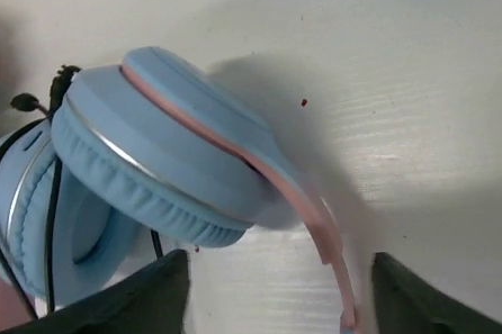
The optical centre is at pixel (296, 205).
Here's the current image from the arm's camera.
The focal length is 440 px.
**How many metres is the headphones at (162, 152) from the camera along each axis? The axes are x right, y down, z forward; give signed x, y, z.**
-0.044, -0.018, 0.147

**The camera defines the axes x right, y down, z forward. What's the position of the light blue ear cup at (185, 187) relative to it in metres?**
-0.038, -0.006, 0.150

